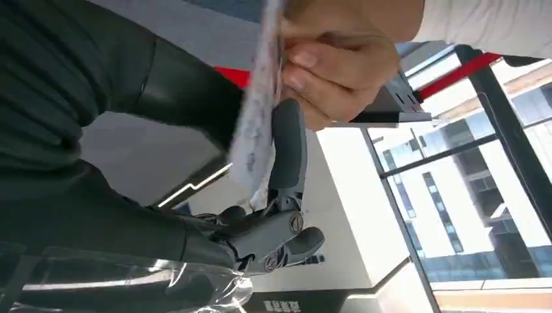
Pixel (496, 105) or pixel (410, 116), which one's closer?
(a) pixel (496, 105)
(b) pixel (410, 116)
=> b
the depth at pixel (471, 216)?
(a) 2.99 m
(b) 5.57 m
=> a
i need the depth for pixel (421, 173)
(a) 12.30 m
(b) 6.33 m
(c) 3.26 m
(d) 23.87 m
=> c
